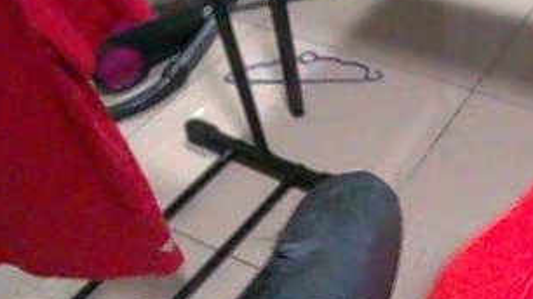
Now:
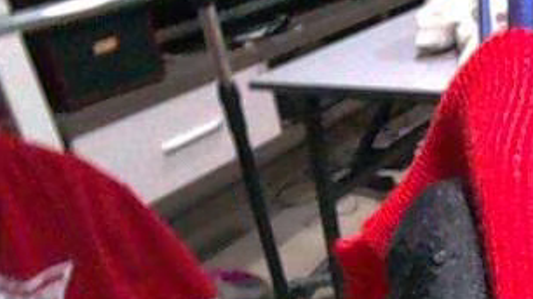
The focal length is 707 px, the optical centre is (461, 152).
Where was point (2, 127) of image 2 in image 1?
out of view
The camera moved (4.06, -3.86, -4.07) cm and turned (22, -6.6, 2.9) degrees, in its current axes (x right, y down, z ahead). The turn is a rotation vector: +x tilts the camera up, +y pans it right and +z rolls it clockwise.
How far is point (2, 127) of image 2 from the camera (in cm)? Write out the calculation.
In image 1: out of view, so can't triangulate
Depth by eye ≈ 131.1 cm
